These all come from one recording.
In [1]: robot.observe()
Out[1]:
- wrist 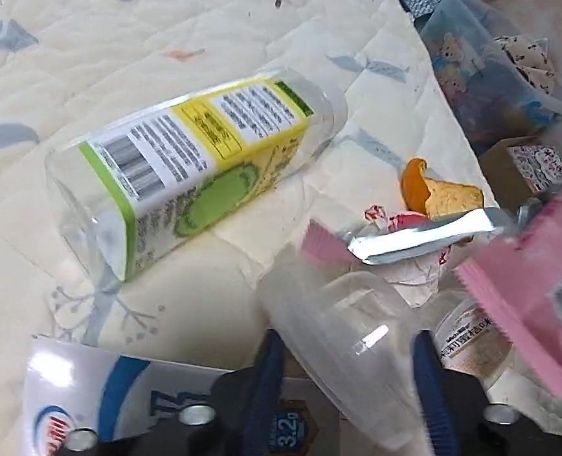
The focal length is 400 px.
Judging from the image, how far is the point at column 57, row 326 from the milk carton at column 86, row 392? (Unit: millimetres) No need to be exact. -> ~54 mm.
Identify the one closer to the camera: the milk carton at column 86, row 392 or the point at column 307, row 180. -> The milk carton at column 86, row 392.
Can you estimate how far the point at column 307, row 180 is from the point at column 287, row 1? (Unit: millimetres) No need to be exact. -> ~210 mm.
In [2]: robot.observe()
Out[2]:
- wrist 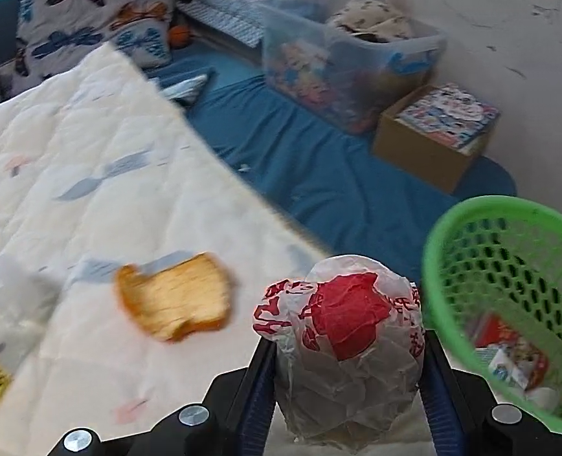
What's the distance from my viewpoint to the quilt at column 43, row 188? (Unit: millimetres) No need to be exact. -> ~301 mm.
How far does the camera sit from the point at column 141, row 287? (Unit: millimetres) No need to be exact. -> ~223 mm.
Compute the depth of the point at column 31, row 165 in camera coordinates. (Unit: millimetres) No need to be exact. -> ~320 mm.
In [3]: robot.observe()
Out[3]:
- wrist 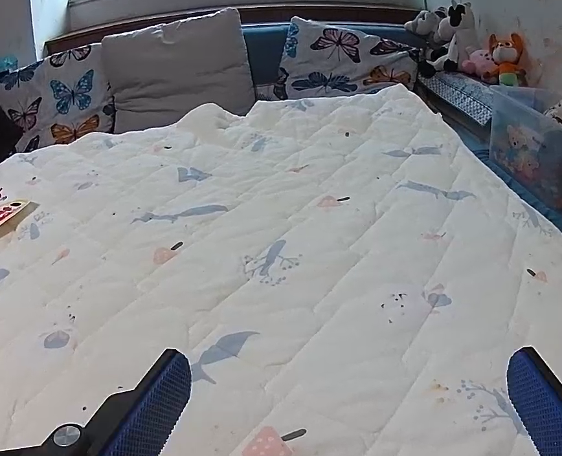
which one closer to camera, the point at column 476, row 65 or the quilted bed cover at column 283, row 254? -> The quilted bed cover at column 283, row 254.
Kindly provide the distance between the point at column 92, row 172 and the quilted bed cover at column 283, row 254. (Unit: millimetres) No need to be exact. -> ~338 mm.
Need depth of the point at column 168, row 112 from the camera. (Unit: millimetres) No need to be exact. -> ~1543 mm.
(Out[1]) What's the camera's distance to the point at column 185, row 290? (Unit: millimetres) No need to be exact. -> ~174 mm.
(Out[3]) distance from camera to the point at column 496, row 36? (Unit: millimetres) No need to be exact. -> ~1354 mm.
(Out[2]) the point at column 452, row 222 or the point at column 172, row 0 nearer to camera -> The point at column 452, row 222.
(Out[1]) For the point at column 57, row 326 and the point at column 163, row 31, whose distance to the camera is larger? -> The point at column 163, row 31.
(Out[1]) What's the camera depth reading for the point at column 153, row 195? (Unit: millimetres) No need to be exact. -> ~130 mm.
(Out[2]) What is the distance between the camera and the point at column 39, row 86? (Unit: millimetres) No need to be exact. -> ~402 mm.
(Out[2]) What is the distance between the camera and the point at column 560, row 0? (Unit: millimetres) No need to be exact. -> ~601 mm.
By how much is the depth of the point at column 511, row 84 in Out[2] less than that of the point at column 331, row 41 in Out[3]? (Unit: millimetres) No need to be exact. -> 753 mm.
